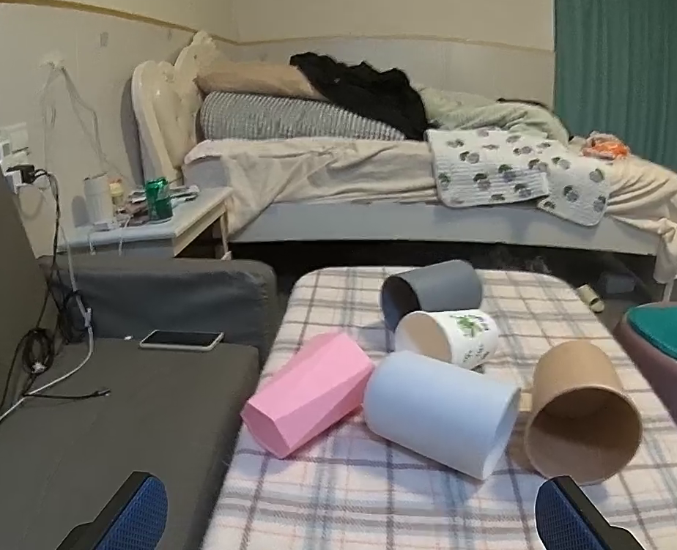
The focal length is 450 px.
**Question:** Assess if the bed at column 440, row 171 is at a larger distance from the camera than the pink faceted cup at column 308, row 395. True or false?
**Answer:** true

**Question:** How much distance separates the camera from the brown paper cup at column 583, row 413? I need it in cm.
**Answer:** 33.2 cm

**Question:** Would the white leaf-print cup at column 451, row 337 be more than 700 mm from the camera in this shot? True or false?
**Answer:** false

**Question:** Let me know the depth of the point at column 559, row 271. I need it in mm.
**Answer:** 1810 mm

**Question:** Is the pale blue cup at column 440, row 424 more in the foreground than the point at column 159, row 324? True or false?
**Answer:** true

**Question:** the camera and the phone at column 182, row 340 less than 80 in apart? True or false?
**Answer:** true

